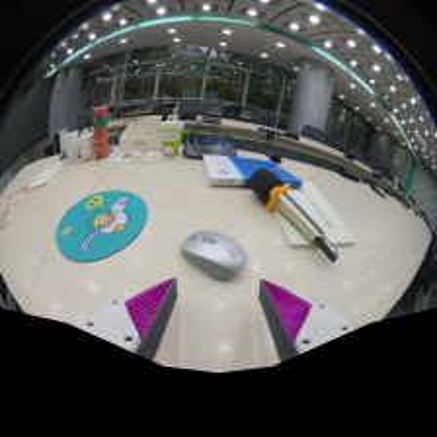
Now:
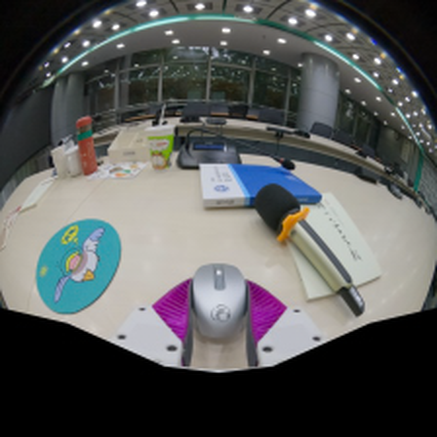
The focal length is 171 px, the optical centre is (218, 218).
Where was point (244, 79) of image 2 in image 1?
[239, 79]
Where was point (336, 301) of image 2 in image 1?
[314, 251]
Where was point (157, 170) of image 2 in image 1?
[166, 158]
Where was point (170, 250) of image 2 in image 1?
[188, 210]
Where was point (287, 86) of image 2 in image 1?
[281, 89]
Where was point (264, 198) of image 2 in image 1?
[256, 177]
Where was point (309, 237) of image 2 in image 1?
[290, 204]
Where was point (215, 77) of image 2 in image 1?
[211, 76]
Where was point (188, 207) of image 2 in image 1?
[197, 185]
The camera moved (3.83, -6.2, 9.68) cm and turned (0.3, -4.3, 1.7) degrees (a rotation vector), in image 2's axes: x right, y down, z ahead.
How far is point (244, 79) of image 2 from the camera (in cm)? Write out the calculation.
In image 1: (239, 79)
Lens distortion: too large to triangulate
Depth by eye ≈ 380.6 cm
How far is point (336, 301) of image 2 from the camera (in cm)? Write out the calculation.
In image 1: (314, 251)
Lens distortion: too large to triangulate
Depth by eye ≈ 18.6 cm
